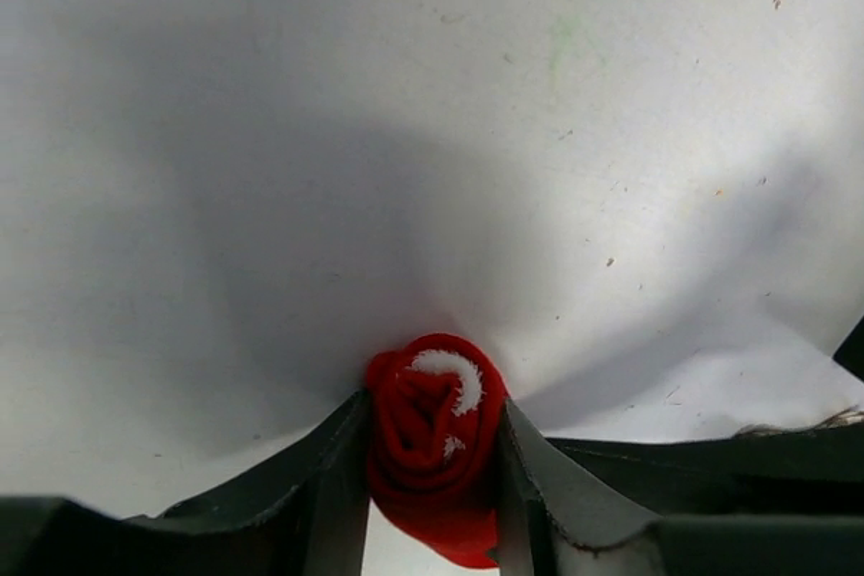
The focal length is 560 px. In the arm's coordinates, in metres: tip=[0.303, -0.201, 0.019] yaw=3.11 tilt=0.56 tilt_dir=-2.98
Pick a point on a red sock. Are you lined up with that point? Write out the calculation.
Red sock: at (438, 389)
Where the gripper would land: (434, 406)
Error right in the image: about -0.002 m
Error up in the image: about 0.015 m
Image right, in the arm's axes = (cos(yaw), sin(yaw)) = (cos(3.11), sin(3.11)) = (-1.000, 0.032)
Image up, in the arm's axes = (-sin(yaw), cos(yaw)) = (-0.032, -1.000)
Move = error right * image right + error up * image up = -0.002 * (-1.000, 0.032) + 0.015 * (-0.032, -1.000) = (0.002, -0.015) m
New position = tip + move = (0.303, -0.201) + (0.002, -0.015) = (0.305, -0.216) m
Distance to move = sqrt(0.002^2 + (-0.015)^2) = 0.015 m
Lined up (within 0.02 m)? 0.015 < 0.02, so yes
